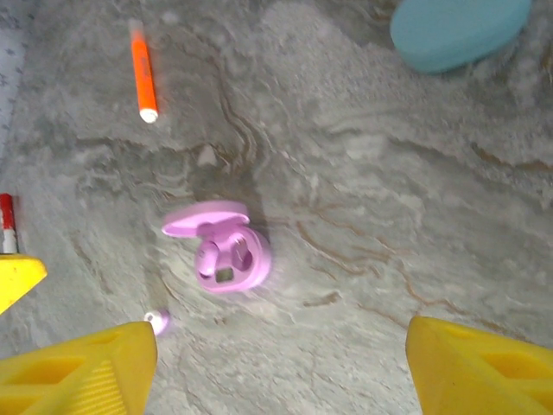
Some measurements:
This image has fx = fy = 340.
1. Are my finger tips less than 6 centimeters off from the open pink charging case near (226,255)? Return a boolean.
False
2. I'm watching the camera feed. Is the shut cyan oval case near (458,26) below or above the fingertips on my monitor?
Above
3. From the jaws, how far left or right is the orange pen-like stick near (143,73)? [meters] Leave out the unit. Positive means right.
-0.134
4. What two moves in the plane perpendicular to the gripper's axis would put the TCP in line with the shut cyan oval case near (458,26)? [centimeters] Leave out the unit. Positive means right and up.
[8.2, 8.2]
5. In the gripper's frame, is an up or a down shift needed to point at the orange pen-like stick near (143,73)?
up
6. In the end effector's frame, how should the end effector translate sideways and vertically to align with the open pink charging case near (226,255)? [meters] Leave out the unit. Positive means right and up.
[-0.034, -0.050]
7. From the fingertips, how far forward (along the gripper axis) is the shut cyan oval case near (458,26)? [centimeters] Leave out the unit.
10.3
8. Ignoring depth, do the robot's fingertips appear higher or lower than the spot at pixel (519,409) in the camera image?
Higher
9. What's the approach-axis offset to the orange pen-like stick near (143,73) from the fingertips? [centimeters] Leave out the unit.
29.0
